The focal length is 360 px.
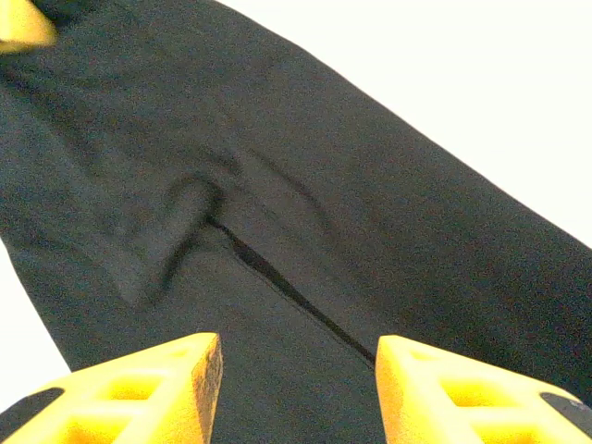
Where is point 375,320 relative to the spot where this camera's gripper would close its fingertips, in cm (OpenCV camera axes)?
(4.2, 2.0, 10.2)

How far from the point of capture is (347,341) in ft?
0.653

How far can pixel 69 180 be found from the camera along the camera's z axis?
0.899ft

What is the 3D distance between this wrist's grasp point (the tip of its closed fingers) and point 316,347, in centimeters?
11.3

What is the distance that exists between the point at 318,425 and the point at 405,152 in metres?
0.162

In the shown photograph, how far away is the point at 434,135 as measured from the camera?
0.725 feet

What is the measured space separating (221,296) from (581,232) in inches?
7.88

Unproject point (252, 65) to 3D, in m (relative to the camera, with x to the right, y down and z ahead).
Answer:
(-0.030, -0.112, 0.258)

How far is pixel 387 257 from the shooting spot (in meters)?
0.205

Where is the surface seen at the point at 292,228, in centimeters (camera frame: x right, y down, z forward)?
(-0.1, 0.4, 22.6)

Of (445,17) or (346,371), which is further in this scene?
(445,17)

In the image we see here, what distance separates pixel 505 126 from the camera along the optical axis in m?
0.211

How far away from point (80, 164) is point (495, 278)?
29.0cm

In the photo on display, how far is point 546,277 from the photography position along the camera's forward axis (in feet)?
0.588

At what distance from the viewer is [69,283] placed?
0.265 m

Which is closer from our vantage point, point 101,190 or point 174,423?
point 174,423

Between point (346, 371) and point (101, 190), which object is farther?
point (101, 190)

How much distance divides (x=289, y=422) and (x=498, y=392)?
0.154 m

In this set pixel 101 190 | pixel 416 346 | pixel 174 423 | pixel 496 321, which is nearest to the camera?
pixel 174 423

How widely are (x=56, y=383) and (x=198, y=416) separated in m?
0.028

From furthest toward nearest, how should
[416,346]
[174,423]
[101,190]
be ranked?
1. [101,190]
2. [416,346]
3. [174,423]

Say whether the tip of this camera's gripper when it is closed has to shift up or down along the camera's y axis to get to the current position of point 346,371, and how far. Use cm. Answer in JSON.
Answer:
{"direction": "down", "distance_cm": 4.6}

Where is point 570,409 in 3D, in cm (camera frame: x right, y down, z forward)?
(4.6, 3.1, 6.0)

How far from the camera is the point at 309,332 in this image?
0.205 m

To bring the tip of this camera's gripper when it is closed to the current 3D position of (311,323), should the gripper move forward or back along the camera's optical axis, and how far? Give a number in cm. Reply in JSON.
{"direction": "forward", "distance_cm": 11.3}

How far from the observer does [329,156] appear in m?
0.232

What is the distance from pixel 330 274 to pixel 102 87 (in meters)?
0.222
